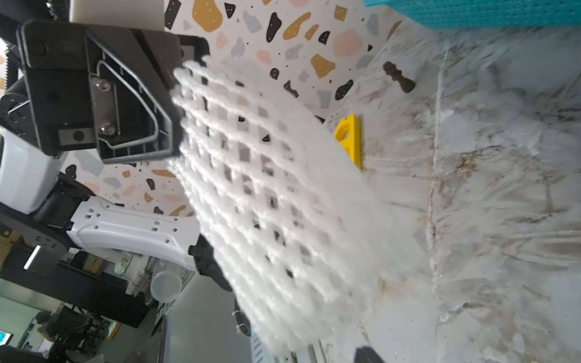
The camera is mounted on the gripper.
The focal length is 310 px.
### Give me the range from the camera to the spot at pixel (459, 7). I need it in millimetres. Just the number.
387

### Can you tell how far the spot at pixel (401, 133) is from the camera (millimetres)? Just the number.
445

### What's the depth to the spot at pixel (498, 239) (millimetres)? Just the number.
285

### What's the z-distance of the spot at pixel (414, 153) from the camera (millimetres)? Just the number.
408

